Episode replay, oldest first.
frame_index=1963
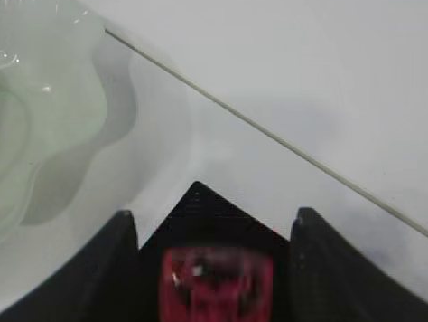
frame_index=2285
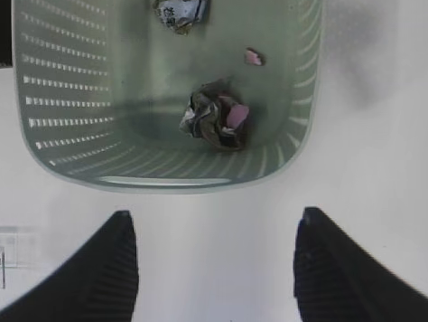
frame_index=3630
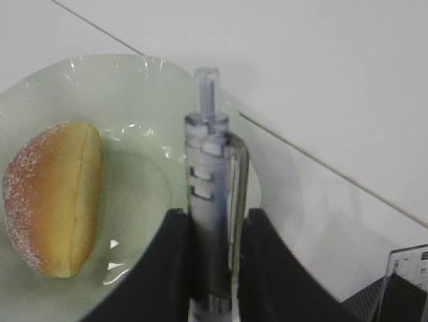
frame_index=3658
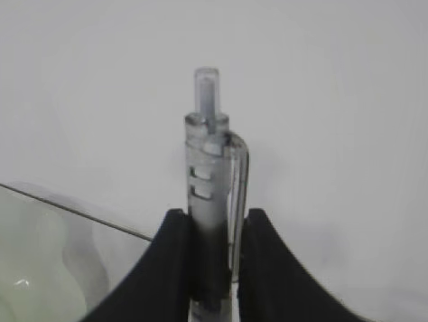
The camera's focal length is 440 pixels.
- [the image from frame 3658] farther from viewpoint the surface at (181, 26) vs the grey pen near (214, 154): the surface at (181, 26)
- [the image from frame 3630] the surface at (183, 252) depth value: 4 inches
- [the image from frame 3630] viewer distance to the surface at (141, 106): 15 inches
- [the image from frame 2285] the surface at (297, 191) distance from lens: 11 inches
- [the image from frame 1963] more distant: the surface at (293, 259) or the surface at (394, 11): the surface at (394, 11)
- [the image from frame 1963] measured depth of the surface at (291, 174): 11 inches
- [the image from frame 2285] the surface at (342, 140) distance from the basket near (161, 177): 5 inches
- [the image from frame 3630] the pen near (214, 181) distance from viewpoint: 4 inches
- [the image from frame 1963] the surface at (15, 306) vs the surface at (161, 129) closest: the surface at (15, 306)
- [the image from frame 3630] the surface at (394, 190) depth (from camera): 15 inches
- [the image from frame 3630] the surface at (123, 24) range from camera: 18 inches
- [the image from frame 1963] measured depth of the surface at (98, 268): 3 inches
